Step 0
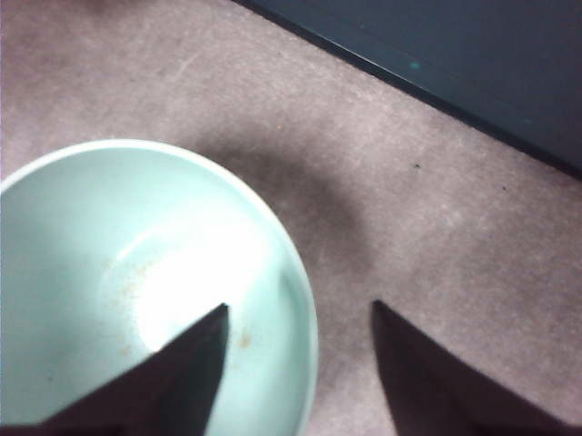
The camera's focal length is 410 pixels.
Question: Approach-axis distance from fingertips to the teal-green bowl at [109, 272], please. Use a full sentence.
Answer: The axial distance from the jaws to the teal-green bowl at [109, 272] is 4.7 centimetres.

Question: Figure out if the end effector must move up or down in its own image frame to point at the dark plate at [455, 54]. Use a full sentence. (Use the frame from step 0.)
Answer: Going by the hand-eye camera, the hand must shift toward the dark plate at [455, 54] up.

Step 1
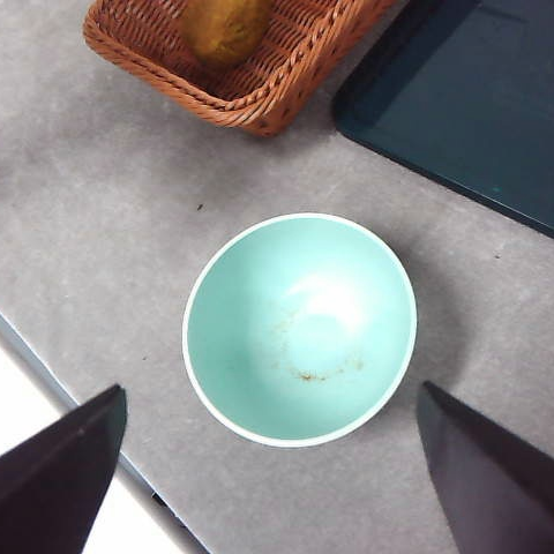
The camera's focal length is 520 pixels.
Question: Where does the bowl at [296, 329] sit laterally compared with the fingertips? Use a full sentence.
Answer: I need to move sideways to line up with the bowl at [296, 329], and the move is 1.5 centimetres right.

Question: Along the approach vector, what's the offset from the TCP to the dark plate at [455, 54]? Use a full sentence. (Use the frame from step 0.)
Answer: The approach-axis offset between the TCP and the dark plate at [455, 54] is 7.5 centimetres.

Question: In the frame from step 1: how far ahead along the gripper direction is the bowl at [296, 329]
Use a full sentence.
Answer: The approach-axis offset between the TCP and the bowl at [296, 329] is 17.9 centimetres.

